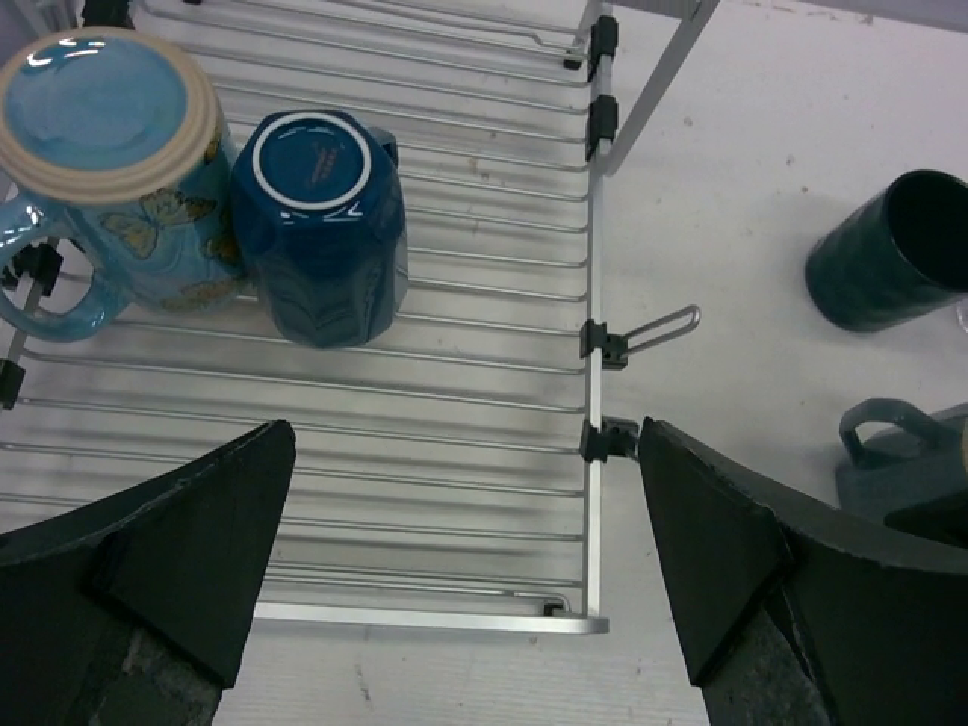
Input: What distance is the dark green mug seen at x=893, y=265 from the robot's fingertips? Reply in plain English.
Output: From the end effector fingertips to the dark green mug seen at x=893, y=265 it is 34.9 cm.
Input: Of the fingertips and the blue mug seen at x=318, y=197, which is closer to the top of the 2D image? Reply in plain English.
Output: The blue mug seen at x=318, y=197 is nearer the top of the 2D image than the fingertips.
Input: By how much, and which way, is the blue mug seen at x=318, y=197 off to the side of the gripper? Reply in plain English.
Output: The lateral shift required before the jaws line up with the blue mug seen at x=318, y=197 is 5.9 cm to the left.
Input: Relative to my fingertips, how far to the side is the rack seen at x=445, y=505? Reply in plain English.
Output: The side offset from the fingertips to the rack works out to 2.0 cm to the left.
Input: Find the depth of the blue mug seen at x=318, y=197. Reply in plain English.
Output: From the viewpoint of this photo, the blue mug seen at x=318, y=197 is 23.0 cm away.
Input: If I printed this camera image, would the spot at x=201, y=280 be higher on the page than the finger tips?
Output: Yes.
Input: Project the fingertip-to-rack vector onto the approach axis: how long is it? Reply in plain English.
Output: The rack lies ahead of the gripper tips, along the gripper axis, by 9.4 cm.
